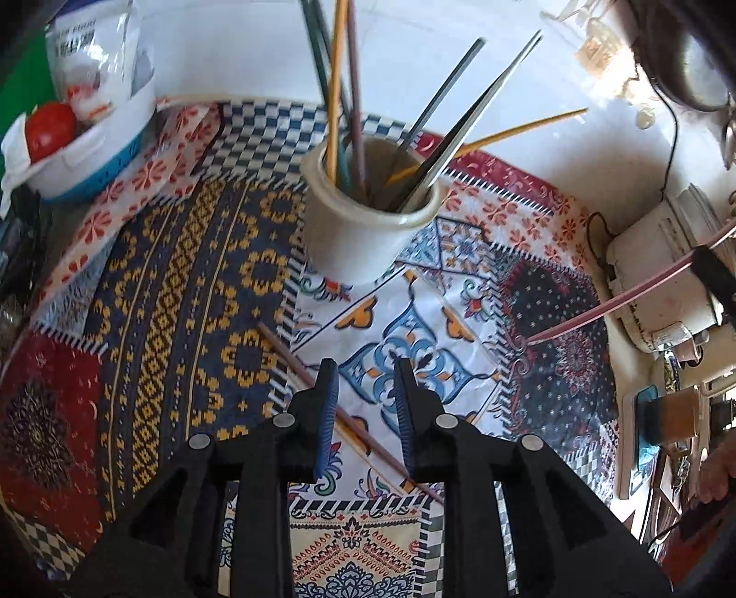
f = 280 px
What's the distance to point x=357, y=312 from the camera position? No need to be exact. Around 9 inches
need distance point x=376, y=76 to point x=535, y=372
No need to be exact. Around 14 inches
What's the distance to point x=535, y=372 from the camera position? No need to be exact. Around 10 inches
Judging by depth only, is point x=427, y=413 nearer to the viewer than point x=480, y=312? (yes/no) Yes
